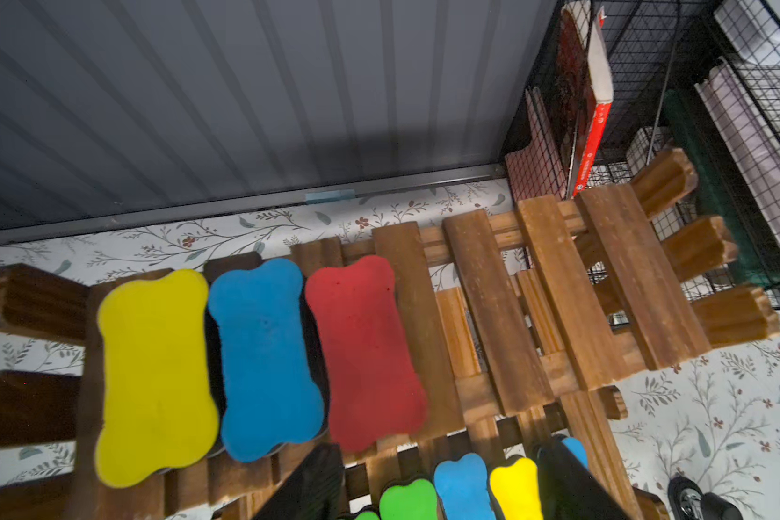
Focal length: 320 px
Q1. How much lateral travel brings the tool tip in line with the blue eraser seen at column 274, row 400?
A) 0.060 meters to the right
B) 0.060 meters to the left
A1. B

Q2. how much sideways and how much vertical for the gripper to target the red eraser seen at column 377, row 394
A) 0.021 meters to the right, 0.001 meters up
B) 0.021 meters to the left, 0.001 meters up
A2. B

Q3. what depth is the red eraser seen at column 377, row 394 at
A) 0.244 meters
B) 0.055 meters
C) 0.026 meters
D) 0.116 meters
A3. D

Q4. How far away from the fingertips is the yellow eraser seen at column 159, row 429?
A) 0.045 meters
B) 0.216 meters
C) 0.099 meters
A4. C

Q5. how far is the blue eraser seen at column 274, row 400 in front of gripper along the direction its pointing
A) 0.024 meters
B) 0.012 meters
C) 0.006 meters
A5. A

